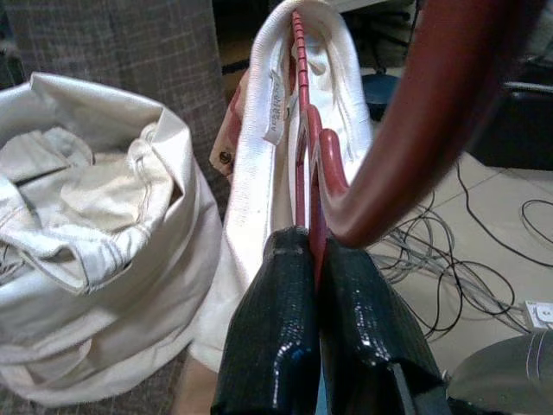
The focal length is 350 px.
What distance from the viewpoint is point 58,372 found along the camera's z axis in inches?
16.86

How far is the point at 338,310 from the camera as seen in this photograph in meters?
0.064

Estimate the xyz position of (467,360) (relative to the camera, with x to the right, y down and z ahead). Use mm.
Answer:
(292, 234, 540)

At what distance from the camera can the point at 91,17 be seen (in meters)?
0.585

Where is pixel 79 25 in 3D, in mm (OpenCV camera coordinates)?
(-339, -313, 591)

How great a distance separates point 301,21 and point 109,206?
0.338 metres

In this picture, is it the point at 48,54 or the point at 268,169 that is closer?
the point at 268,169

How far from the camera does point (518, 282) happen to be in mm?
1073

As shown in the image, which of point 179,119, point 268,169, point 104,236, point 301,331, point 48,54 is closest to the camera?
point 301,331

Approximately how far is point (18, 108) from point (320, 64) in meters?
0.485

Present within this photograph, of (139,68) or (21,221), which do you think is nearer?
(21,221)

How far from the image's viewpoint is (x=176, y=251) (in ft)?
1.471

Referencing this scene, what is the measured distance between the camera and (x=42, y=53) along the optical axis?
1.997 feet

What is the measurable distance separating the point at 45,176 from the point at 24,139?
64 millimetres

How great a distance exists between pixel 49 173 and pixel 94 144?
0.260ft

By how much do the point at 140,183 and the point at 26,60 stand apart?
1.353ft

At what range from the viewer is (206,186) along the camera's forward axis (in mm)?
575

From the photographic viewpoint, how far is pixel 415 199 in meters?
0.058

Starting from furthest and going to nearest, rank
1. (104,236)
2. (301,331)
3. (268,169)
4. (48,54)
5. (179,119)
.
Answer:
1. (48,54)
2. (179,119)
3. (104,236)
4. (268,169)
5. (301,331)

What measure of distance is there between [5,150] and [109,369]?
0.339m

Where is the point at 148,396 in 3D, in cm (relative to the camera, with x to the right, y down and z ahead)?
(-18.9, 27.2, 50.5)

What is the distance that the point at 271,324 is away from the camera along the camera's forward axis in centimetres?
5.9
